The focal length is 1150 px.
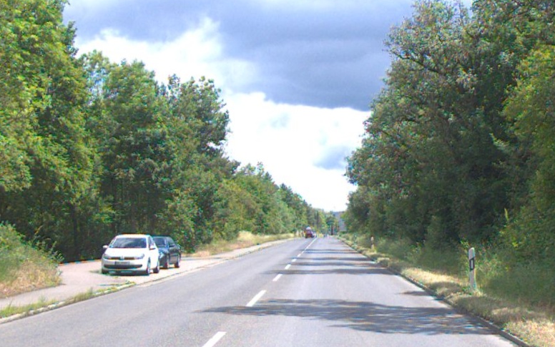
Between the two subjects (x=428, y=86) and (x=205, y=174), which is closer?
(x=428, y=86)

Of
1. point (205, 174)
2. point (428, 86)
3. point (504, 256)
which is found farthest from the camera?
point (205, 174)

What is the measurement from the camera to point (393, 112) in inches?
2101

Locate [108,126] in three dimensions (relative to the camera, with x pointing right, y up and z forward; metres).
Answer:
(-11.04, 2.87, 76.93)

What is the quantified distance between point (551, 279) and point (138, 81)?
53.7m

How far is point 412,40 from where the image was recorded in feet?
136

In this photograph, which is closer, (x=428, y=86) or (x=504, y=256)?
(x=504, y=256)

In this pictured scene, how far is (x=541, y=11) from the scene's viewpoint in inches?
789

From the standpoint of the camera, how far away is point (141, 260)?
43459 mm

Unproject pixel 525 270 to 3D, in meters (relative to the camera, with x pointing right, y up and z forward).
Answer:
(6.42, -2.39, 29.46)

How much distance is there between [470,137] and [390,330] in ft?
83.5

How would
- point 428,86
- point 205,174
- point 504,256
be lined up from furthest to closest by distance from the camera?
1. point 205,174
2. point 428,86
3. point 504,256

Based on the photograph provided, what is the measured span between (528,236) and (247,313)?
15.3m

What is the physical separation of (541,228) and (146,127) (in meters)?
47.8

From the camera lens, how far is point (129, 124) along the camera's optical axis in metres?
75.6

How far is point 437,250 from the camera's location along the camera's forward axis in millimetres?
51662

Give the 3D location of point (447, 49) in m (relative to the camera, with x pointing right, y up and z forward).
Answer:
(6.56, 4.58, 44.42)

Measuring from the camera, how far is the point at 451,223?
5339 cm

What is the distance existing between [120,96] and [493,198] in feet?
141

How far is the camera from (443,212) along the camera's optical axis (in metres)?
54.1

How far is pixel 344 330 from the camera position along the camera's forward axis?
687 inches

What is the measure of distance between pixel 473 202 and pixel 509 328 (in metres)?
25.1
